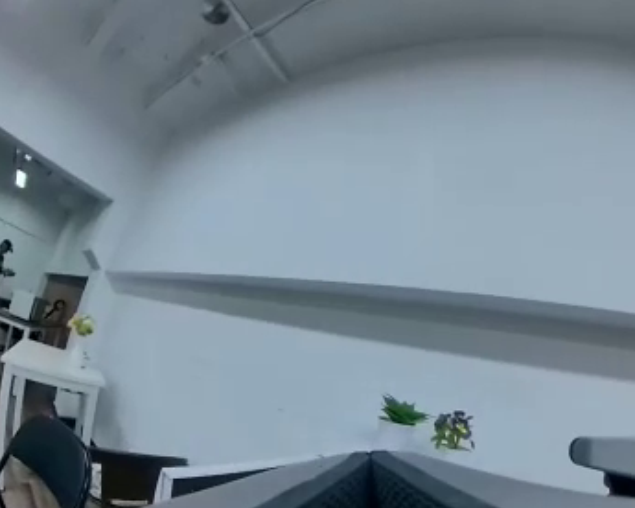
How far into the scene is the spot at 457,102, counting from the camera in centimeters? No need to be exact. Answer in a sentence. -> In this image, the depth of the spot at 457,102 is roughly 109 cm.
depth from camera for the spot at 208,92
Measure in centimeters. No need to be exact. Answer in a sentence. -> The estimated depth of the spot at 208,92 from the camera is 240 cm.
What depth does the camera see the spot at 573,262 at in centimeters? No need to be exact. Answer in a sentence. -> The z-distance from the camera to the spot at 573,262 is 57 cm.
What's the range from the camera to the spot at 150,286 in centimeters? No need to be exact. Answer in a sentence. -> From where the picture was taken, the spot at 150,286 is about 201 cm away.
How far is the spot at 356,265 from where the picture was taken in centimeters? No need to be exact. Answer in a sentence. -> The spot at 356,265 has a depth from the camera of 92 cm.
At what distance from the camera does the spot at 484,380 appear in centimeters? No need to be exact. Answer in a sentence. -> Seen from the camera, the spot at 484,380 lies at a depth of 67 cm.
